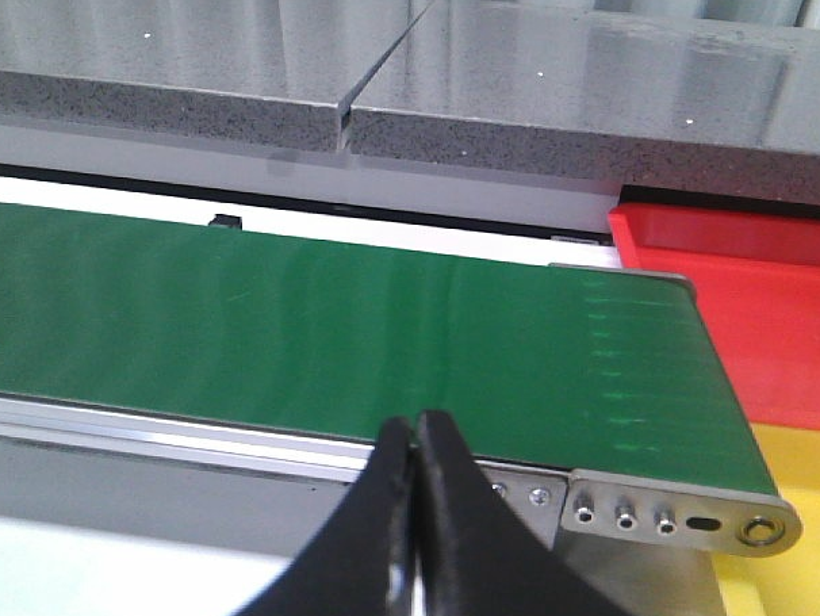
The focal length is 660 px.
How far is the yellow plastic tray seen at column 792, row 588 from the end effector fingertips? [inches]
9.7
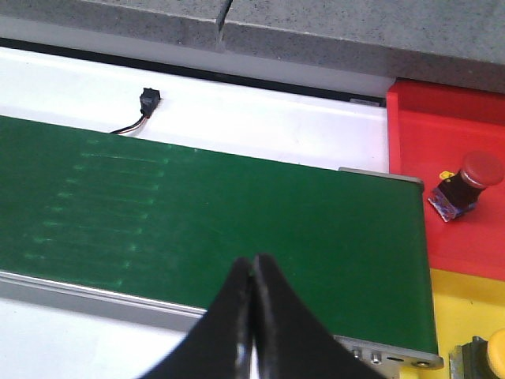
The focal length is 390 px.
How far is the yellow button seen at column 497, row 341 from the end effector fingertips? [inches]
9.7
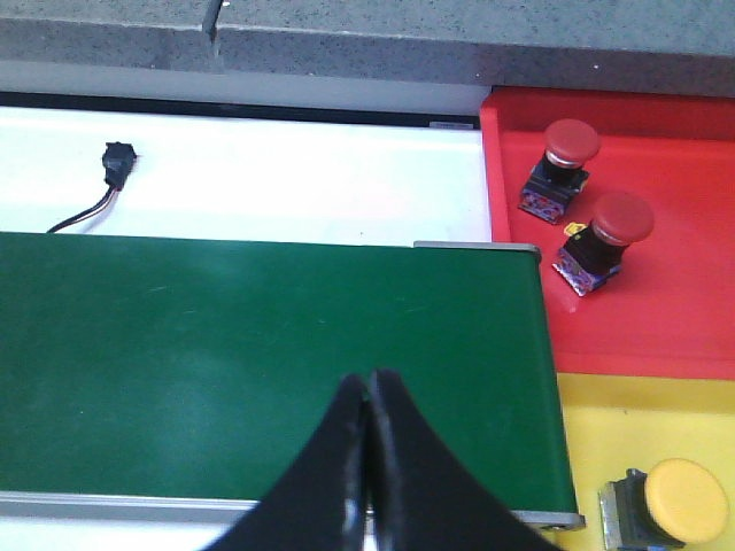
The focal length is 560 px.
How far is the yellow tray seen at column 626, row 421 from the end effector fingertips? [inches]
11.9
